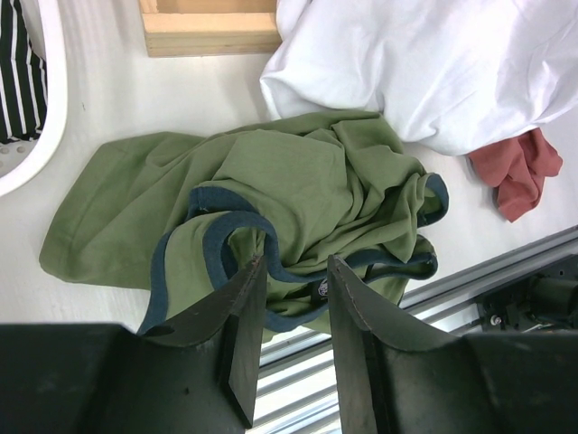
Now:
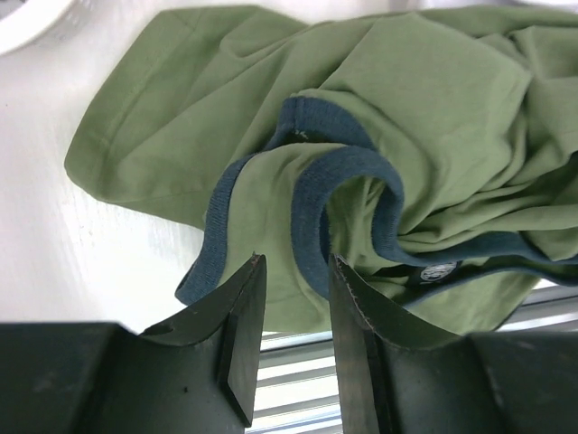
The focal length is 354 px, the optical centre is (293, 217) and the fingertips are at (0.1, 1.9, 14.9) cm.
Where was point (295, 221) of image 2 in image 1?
[207, 262]
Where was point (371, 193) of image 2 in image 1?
[258, 238]
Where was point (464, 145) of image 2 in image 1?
[310, 198]
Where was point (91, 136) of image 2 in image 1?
[58, 236]
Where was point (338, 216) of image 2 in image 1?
[242, 258]
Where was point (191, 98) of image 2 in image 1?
[130, 197]
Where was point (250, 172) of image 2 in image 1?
[175, 238]
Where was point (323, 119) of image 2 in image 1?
[216, 198]
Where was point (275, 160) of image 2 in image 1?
[189, 228]
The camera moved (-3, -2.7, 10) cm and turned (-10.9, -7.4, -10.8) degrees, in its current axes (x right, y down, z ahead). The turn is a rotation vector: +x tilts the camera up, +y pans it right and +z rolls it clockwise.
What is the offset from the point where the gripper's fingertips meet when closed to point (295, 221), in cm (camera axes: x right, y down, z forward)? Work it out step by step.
In image 1: (207, 262)
Lens distortion: small
Corrected for the turn = (207, 262) rotated by (10.9, 7.4, 10.8) degrees = (254, 182)
Disparity in x = 254 - 295 = -41 px
Pixels from centre = 254 - 293 = -39 px
Depth = (focal length × move right - pixels from centre × move ahead) / disparity = (354 × (-3) - (-39) × 10) / (-41) = (-1062 - (-390)) / (-41) = -672 / (-41) = 16.4 cm
Right of the camera = (x - centre x) × depth / focal length = (295 - 293) × 16.4 / 354 = 0.1 cm
Down from the camera = (y - centre y) × depth / focal length = (221 - 217) × 16.4 / 354 = 0.2 cm
Offset = (right, down, depth) - fingertips = (0.1, 0.2, 16.4) - (0.1, 1.9, 14.9) = (0.0, -1.7, 1.5) cm
Would the fingertips close on that exact spot? no
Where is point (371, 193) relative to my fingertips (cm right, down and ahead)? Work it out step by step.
In image 1: (258, 238)
Lens distortion: small
Corrected for the turn = (258, 238) rotated by (10.9, 7.4, 10.8) degrees = (307, 168)
Disparity in x = 307 - 371 = -64 px
Pixels from centre = 307 - 293 = 14 px
Depth = (focal length × move right - pixels from centre × move ahead) / disparity = (354 × (-3) - 14 × 10) / (-64) = (-1062 - 140) / (-64) = -1202 / (-64) = 18.8 cm
Right of the camera = (x - centre x) × depth / focal length = (371 - 293) × 18.8 / 354 = 4.1 cm
Down from the camera = (y - centre y) × depth / focal length = (193 - 217) × 18.8 / 354 = -1.3 cm
Offset = (right, down, depth) - fingertips = (4.1, -1.3, 18.8) - (0.1, 1.9, 14.9) = (4.0, -3.2, 3.9) cm
Would the fingertips close on that exact spot? no
